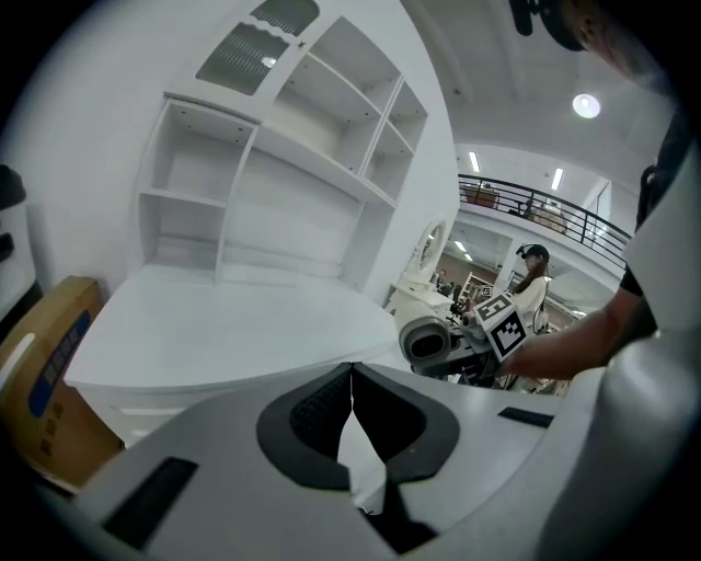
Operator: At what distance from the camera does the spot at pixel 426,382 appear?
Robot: Maybe 2.7 in.
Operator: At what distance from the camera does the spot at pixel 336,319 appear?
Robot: Maybe 22.8 in.
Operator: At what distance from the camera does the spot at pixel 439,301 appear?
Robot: Maybe 62.6 in.
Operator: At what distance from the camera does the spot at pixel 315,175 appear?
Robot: Maybe 28.0 in.
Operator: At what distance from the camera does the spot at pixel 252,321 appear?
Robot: Maybe 15.1 in.
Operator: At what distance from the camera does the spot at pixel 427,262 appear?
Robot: Maybe 80.6 in.
